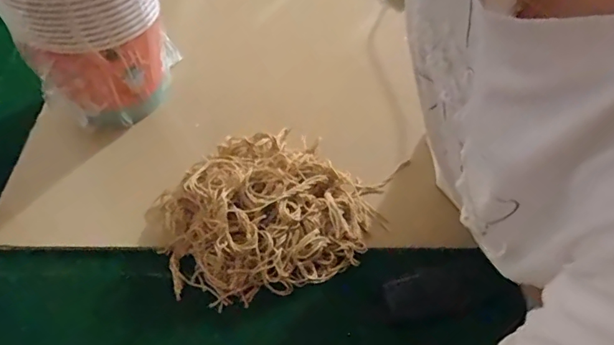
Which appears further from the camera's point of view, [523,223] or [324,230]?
[324,230]

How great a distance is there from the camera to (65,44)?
0.510m

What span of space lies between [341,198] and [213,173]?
15.2 cm

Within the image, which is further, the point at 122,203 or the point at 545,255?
the point at 122,203

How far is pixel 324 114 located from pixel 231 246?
394 millimetres

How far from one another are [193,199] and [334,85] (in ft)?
1.343

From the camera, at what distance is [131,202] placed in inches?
31.35

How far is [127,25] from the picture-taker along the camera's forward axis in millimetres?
536

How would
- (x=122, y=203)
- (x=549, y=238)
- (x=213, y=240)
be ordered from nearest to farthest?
(x=549, y=238) → (x=213, y=240) → (x=122, y=203)

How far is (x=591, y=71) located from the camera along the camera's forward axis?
0.640ft

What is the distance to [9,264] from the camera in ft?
1.730

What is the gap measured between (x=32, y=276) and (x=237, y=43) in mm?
552

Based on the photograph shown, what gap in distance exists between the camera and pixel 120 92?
601 millimetres

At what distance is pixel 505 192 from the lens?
0.258 meters

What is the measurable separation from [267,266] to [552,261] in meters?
0.294

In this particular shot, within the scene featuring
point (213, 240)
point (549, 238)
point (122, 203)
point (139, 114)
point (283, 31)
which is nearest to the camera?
point (549, 238)

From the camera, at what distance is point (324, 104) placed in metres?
0.840

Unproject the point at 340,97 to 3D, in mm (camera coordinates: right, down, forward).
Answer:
(60, -132, 833)

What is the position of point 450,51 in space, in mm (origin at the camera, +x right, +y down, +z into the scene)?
(100, -84, 330)

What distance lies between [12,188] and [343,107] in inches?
19.85

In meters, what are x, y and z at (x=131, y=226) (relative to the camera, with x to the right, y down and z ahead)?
(-0.297, 0.092, 0.802)

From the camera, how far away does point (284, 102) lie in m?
0.861

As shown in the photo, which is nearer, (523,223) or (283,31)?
(523,223)
